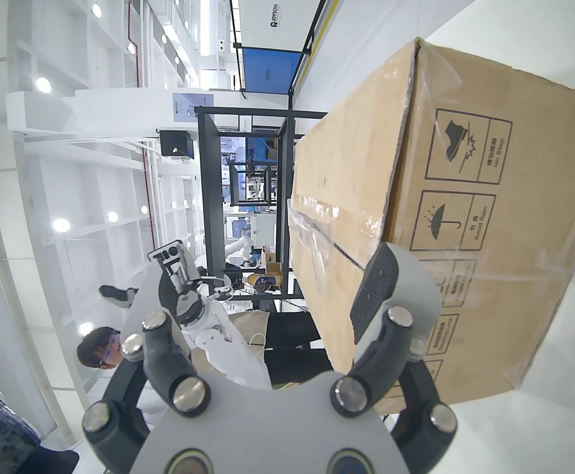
the box near [359, 179] z-depth (centimeters): 14.7
the point at [99, 130] distance from lens (centimeters): 303.6
the point at [359, 229] z-depth (centimeters): 14.6
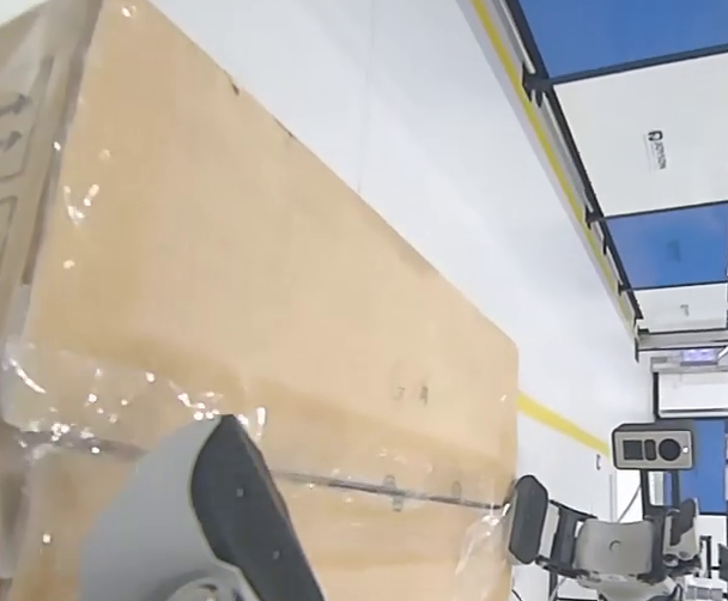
the point at [465, 115] z-depth (centimeters): 242.0
the box near [150, 307] distance from lens (centimeters): 17.1
the point at [523, 85] z-depth (centimeters): 307.7
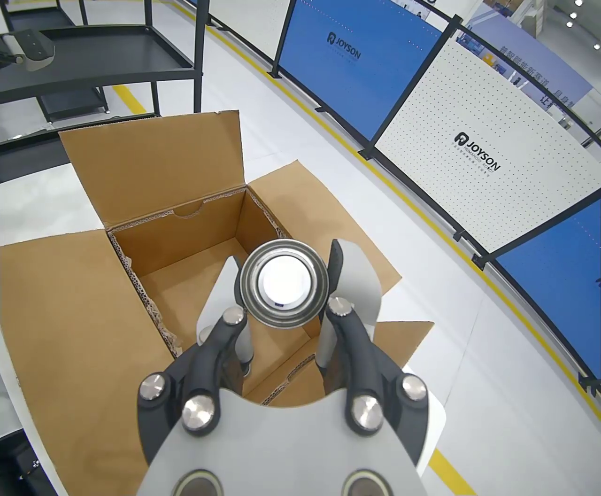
the can near [285, 288] z-depth (centimeters): 10.5
the point at [231, 117] distance from lens (centimeters): 33.8
the point at [514, 355] z-depth (centimeters): 151.3
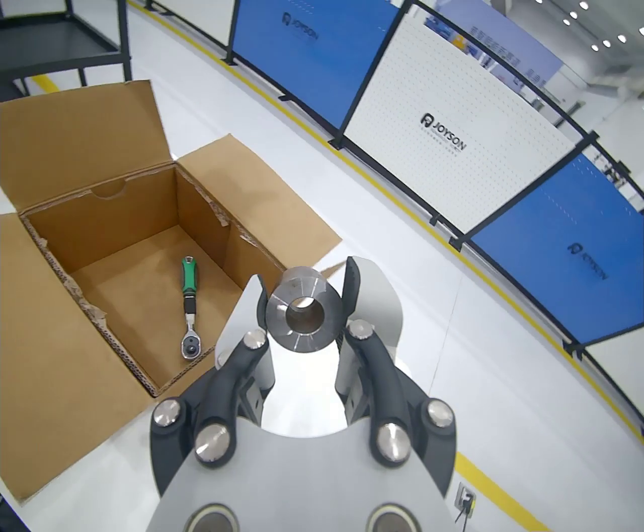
the box near [61, 313] z-depth (centimeters): 24.0
the grey metal cylinder near [302, 315] distance from lens (centimeters): 11.8
the point at [509, 237] z-depth (centimeters): 199.3
